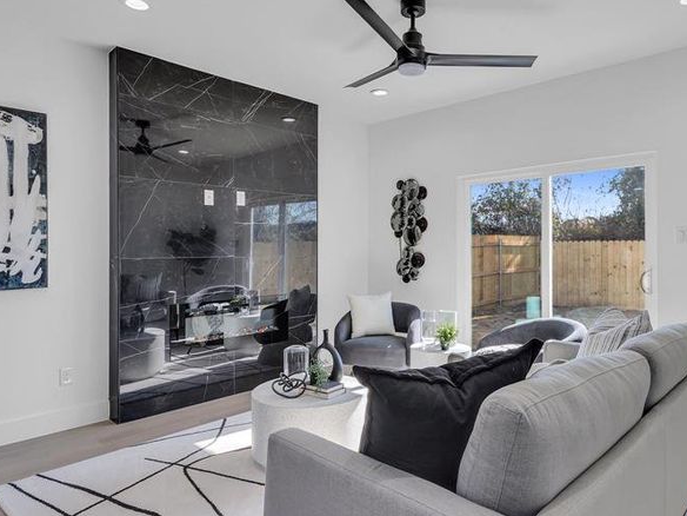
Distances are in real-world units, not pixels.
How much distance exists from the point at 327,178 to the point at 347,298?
1.29 m

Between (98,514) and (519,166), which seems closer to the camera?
(98,514)

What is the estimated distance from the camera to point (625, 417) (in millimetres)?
1340

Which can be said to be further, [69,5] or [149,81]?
[149,81]

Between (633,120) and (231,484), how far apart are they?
3.68m

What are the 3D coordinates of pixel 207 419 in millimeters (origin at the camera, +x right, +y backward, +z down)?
(-957, -3633, 1153)

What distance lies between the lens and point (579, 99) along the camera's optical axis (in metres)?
3.86

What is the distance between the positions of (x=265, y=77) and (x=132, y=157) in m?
1.27

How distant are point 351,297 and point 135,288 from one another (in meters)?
1.87

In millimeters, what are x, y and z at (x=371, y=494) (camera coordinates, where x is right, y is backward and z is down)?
(67, -1147, 545)

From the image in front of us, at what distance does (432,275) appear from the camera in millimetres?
5011

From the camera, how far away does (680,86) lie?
3323 mm

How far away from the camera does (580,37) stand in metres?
3.18

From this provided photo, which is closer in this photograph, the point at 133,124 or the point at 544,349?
the point at 544,349

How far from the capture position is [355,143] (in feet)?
18.1

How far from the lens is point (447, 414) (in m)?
1.24

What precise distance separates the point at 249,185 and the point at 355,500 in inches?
140

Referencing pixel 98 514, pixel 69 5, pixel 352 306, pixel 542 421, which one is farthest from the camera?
pixel 352 306

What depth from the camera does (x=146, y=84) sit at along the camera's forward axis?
374cm

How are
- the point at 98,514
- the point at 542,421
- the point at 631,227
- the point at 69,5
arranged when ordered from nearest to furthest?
the point at 542,421 → the point at 98,514 → the point at 69,5 → the point at 631,227

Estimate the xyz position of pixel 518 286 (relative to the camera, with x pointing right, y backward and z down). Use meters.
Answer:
(1.61, -4.41, 0.26)

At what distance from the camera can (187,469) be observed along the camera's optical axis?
9.10 ft

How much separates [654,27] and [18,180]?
4.21 meters
